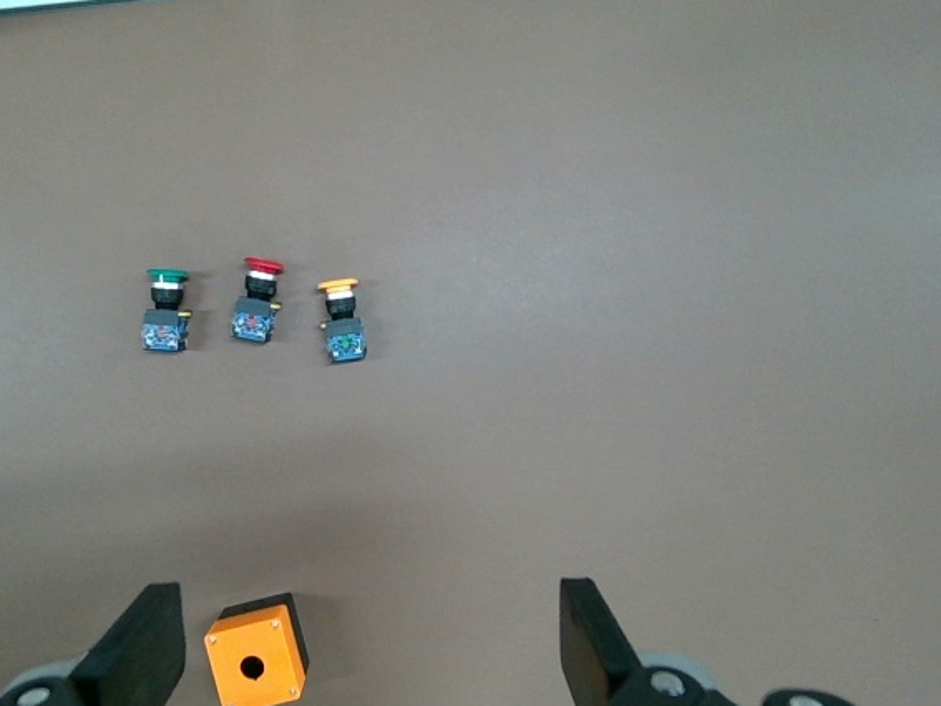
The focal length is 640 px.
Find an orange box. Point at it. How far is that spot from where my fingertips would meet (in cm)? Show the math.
Where the fingertips would meet: pixel (371, 592), depth ≈ 16.4 cm
Orange box: pixel (256, 653), depth ≈ 58.3 cm
Forward = object depth - fingertip depth = 58.3 - 16.4 = 41.9 cm
Right of the fingertips ≈ -13.3 cm
Down from the fingertips ≈ 21.0 cm
Distance = √(forward² + right² + down²) = √(41.9² + (-13.3)² + 21.0²) = 48.7 cm
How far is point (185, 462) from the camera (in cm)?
64.0
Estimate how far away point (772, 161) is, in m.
0.637
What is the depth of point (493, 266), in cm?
63.8
